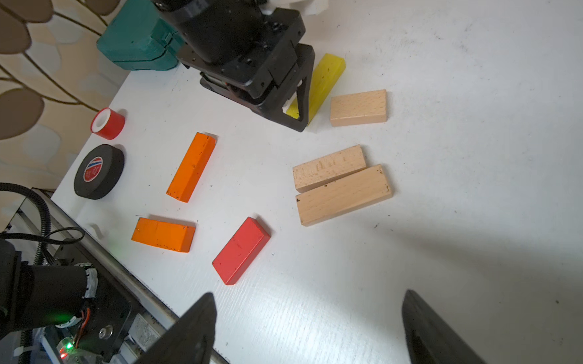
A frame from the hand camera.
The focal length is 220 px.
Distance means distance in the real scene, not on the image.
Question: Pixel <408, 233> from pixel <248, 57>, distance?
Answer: 7.5 inches.

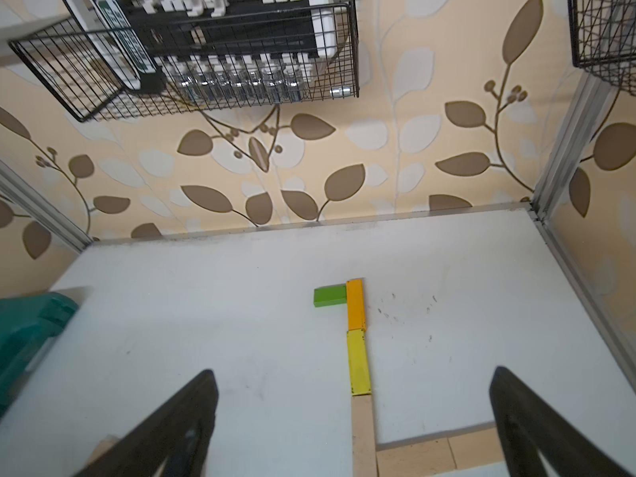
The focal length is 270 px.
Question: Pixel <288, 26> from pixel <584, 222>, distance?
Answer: 22.8 inches.

